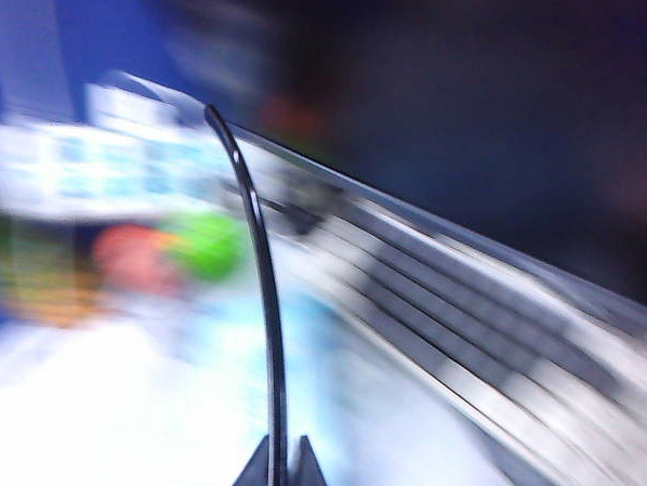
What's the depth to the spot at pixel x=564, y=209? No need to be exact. 20 centimetres
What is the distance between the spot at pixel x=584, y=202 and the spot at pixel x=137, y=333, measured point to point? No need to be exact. 50 centimetres
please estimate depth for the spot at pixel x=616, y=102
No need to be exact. 15 centimetres
